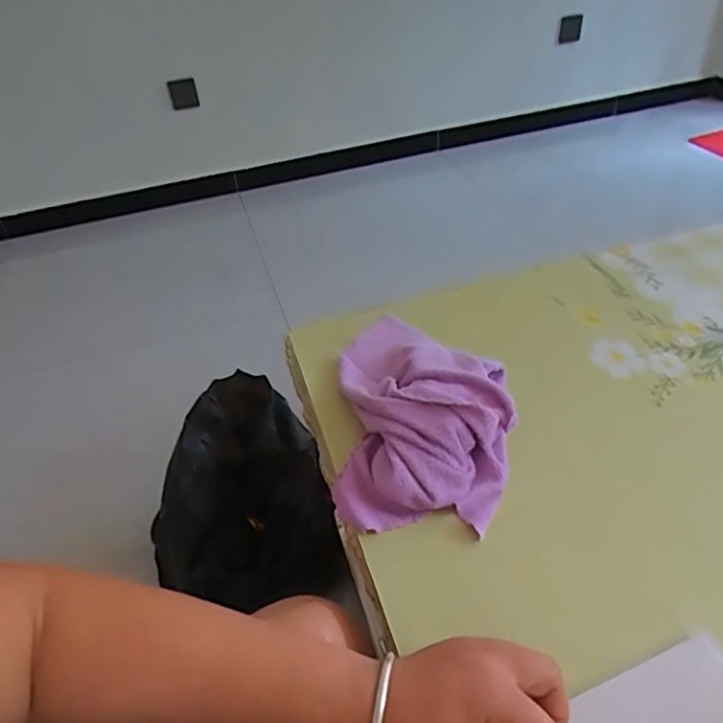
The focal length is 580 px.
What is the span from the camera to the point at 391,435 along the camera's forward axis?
1.666 ft

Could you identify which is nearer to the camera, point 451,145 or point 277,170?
point 277,170

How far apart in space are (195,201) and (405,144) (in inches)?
32.59

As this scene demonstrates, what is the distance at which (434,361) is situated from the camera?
0.583 metres

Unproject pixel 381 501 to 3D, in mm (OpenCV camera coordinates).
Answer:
(17, 118, 488)

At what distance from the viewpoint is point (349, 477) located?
50.7cm

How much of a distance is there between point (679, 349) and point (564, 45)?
2.391 m

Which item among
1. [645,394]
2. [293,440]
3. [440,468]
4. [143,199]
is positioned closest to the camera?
[440,468]

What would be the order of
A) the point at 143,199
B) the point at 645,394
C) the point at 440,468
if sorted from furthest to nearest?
the point at 143,199
the point at 645,394
the point at 440,468

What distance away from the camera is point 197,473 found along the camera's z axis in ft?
3.107

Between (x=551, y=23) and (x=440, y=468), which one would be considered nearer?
(x=440, y=468)

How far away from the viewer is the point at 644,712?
1.204 feet

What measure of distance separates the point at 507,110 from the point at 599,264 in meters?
2.220

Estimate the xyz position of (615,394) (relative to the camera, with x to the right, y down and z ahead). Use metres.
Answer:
(0.252, 0.033, 0.578)

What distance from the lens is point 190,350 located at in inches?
64.94

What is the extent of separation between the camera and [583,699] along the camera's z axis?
0.375 meters

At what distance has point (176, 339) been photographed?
1641 millimetres

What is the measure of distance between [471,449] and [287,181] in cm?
178.9

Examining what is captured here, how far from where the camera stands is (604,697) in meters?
0.374

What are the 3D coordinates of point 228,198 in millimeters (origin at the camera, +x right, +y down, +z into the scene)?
(-466, -574, 2040)

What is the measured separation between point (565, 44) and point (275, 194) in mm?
1464

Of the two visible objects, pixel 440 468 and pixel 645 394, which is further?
pixel 645 394

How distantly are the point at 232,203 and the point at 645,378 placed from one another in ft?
5.757
